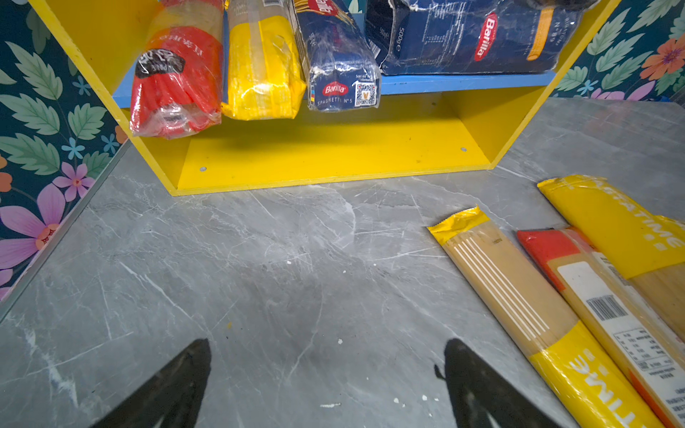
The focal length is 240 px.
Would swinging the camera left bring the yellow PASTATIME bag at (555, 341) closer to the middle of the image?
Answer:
No.
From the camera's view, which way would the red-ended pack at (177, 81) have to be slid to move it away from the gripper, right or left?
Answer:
Left.
